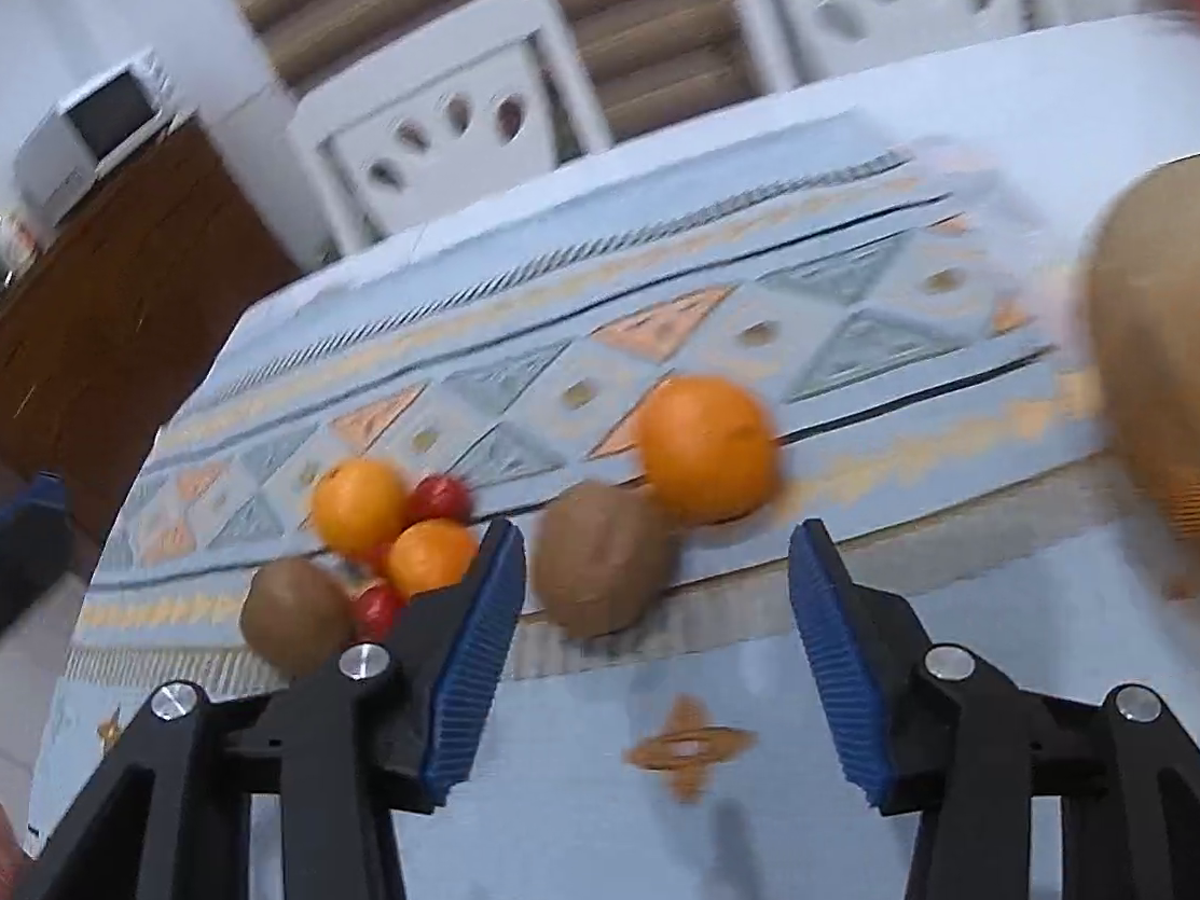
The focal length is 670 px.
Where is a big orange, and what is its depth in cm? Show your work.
Pixel: (707, 440)
Endpoints: (687, 375), (729, 520)
Span in pixels = sqrt((729 - 687)^2 + (520 - 375)^2) = 151 px
Real span ≈ 6.0 cm
Distance from the camera = focal length * real span / span in pixels = 670 * 6.0 / 151 = 26.6 cm
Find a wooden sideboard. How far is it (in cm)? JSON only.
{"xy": [91, 352], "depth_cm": 107.4}
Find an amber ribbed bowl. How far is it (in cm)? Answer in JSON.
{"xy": [1181, 235], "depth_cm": 23.5}
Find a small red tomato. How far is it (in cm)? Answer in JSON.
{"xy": [438, 498], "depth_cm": 31.4}
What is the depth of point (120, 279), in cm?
118.6
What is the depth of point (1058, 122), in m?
0.402
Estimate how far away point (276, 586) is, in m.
0.272
